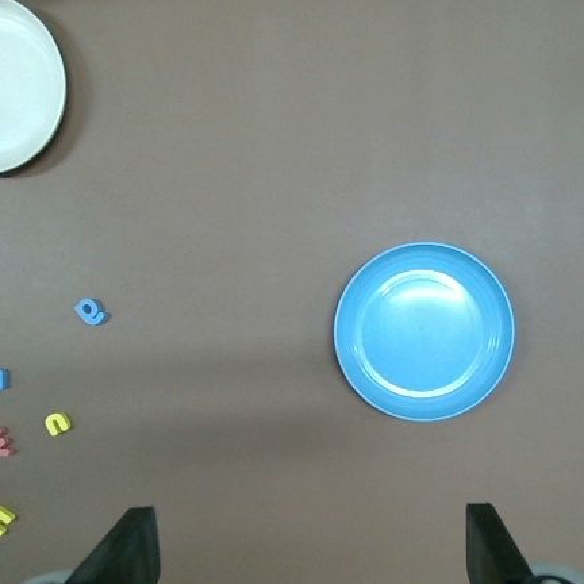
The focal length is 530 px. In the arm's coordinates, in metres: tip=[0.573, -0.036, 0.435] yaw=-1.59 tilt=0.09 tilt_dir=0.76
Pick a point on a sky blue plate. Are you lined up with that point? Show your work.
Sky blue plate: pixel (423, 329)
Going straight down, the gripper lands at: (359, 354)
Offset right in the image: about 0.072 m
Offset up in the image: about 0.027 m
Image right, in the arm's axes = (cos(yaw), sin(yaw)) = (cos(-1.59), sin(-1.59)) = (-0.019, -1.000)
Image up, in the arm's axes = (-sin(yaw), cos(yaw)) = (1.000, -0.019)
Move = offset right * image right + offset up * image up = 0.072 * (-0.019, -1.000) + 0.027 * (1.000, -0.019) = (0.026, -0.073) m
Target = tip + move = (0.573, -0.036) + (0.026, -0.073) = (0.599, -0.109) m
Length of the move = sqrt(0.026^2 + (-0.073)^2) = 0.077 m
Lined up (within 0.02 m)? 0.077 >= 0.02, so no
